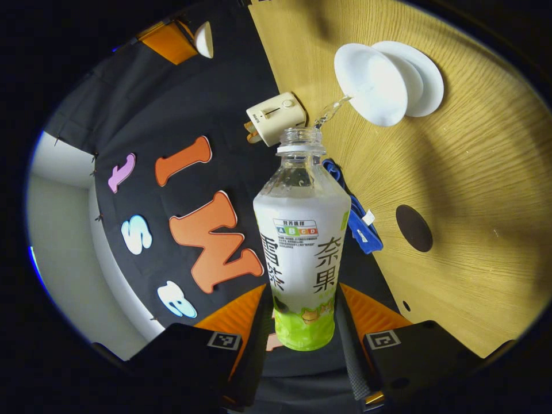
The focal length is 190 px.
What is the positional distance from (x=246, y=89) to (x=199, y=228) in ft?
2.12

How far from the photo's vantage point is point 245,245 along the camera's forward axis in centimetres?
65.3

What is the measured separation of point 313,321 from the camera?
0.11 metres

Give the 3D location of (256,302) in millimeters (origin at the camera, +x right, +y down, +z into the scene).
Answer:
(-15, 75, 112)

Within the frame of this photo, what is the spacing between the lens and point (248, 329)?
0.08 metres

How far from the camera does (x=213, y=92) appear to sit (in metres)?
0.59

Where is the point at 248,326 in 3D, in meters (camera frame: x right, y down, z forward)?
(-0.018, 0.076, 0.083)

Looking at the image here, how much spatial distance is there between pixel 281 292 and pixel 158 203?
75.3 centimetres

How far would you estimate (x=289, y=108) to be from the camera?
16.42 inches

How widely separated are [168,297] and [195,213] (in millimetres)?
539

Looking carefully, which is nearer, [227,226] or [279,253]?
[279,253]

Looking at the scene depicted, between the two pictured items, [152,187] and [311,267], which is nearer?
[311,267]

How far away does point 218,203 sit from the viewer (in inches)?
25.55

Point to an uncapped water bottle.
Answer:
(302, 229)

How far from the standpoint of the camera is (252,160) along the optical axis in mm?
663

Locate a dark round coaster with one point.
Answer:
(414, 228)

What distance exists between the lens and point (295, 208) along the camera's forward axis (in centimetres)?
8.2

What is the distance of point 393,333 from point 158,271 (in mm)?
915

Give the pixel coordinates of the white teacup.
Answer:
[372,86]
